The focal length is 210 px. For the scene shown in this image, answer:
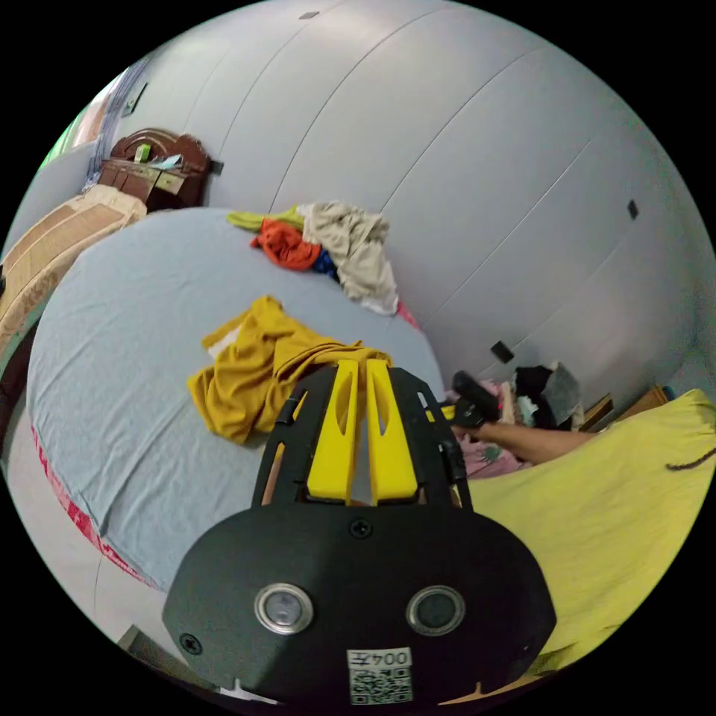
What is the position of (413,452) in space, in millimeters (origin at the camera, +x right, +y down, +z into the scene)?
(19, 32, 72)

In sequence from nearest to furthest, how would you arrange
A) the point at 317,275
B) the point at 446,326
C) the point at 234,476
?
the point at 234,476 < the point at 317,275 < the point at 446,326

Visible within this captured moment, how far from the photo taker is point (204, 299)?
0.40 meters

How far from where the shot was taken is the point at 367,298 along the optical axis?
0.76m

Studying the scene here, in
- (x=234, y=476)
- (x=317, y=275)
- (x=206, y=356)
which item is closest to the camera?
(x=234, y=476)

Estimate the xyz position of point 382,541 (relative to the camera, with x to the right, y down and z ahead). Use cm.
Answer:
(0.5, 4.5, 4.3)

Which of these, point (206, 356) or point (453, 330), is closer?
point (206, 356)

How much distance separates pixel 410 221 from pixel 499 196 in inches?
18.36

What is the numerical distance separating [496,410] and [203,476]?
0.53 metres

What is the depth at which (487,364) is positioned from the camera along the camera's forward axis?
1.29 m

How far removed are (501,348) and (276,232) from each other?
1.37 metres

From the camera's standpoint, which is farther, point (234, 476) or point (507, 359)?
point (507, 359)

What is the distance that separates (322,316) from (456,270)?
791 millimetres

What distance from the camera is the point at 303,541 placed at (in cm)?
4.1

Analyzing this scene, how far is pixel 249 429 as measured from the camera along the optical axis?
0.936 ft

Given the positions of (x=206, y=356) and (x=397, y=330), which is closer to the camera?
(x=206, y=356)

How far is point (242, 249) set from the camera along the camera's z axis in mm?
581

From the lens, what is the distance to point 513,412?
955 mm

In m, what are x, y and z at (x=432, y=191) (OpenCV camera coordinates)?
(0.321, -0.798, 0.748)

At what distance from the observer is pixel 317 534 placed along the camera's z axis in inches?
1.72

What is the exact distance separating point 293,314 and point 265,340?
0.21 m

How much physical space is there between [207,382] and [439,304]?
114.1 cm

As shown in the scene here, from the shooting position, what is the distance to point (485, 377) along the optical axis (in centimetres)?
135.8
